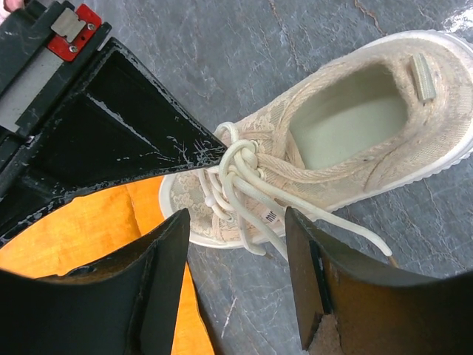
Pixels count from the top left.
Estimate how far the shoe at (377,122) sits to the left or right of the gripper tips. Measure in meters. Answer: Right by 0.071 meters
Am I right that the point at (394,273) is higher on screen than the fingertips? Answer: No
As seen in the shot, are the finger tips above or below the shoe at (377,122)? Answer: Below
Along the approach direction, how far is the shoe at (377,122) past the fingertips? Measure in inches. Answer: Around 1.4 inches
